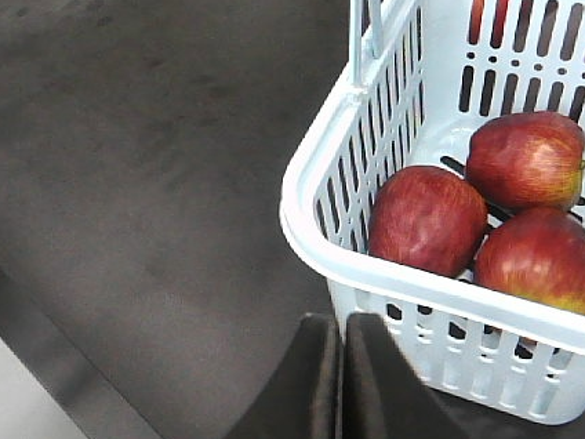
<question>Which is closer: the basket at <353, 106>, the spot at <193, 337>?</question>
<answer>the basket at <353, 106></answer>
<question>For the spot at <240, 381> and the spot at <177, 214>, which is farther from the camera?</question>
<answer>the spot at <177, 214></answer>
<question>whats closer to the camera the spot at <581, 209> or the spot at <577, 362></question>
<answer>the spot at <577, 362></answer>
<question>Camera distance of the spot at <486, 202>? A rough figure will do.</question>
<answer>44 cm</answer>
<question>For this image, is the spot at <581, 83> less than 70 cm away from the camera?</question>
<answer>yes</answer>
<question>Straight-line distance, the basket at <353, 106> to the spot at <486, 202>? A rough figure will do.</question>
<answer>13 cm</answer>
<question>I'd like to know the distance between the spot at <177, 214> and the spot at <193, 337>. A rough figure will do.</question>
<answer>11 cm</answer>
